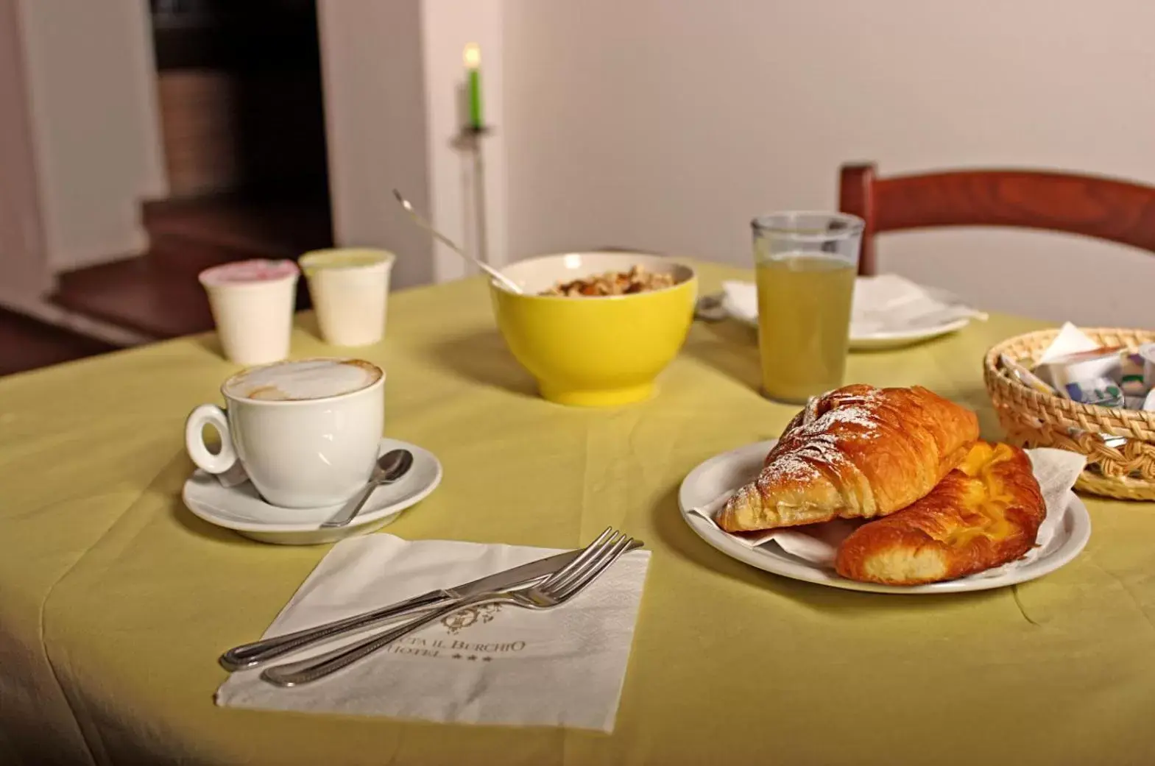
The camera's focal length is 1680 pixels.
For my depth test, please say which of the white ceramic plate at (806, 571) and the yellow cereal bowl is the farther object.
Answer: Of the white ceramic plate at (806, 571) and the yellow cereal bowl, the camera is farther from the yellow cereal bowl.
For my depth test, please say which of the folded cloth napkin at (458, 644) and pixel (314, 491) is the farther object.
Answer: Of the folded cloth napkin at (458, 644) and pixel (314, 491), the camera is farther from pixel (314, 491).
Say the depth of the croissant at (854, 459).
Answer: Measured from the camera, the croissant at (854, 459) is 80.5 cm away.
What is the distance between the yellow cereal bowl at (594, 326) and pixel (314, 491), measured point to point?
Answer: As the crow flies, the yellow cereal bowl at (594, 326) to pixel (314, 491) is 24.0 cm.
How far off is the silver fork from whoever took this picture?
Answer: Judging by eye, the silver fork is 78.2 cm from the camera.
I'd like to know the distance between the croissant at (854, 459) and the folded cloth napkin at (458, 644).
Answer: The vector from the croissant at (854, 459) to the folded cloth napkin at (458, 644) has a length of 21.0 cm.
